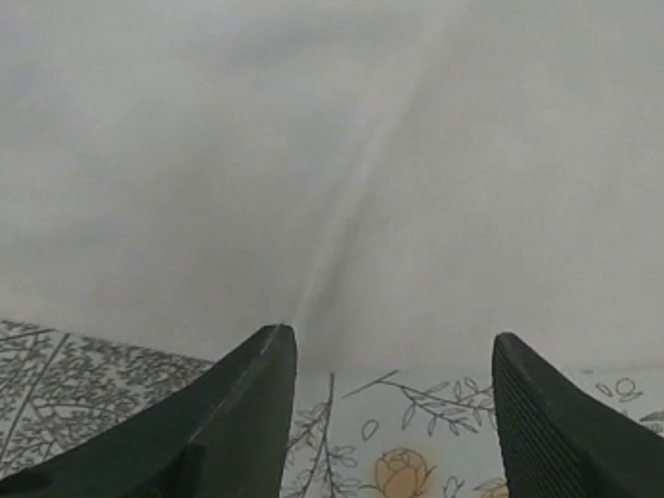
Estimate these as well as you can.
1. Which is farther from the spot the photo was taken from, the point at column 490, row 477 or the point at column 138, row 71?
the point at column 490, row 477
2. Camera-to-point at column 92, row 228 range? Report lengths in mm. A rough figure will do.
196 mm
3. Estimate how far the point at column 634, row 202 lies from the point at column 92, row 228 in the physical scene. Report lengths in mm. A rough figure will do.
144 mm
4. What's the camera depth reading for the point at column 90, row 274? Report lengths in mm. A rough figure will do.
200 mm
5. i need the depth for the point at column 427, row 119
Report lengths in mm. A rough figure will do.
190 mm
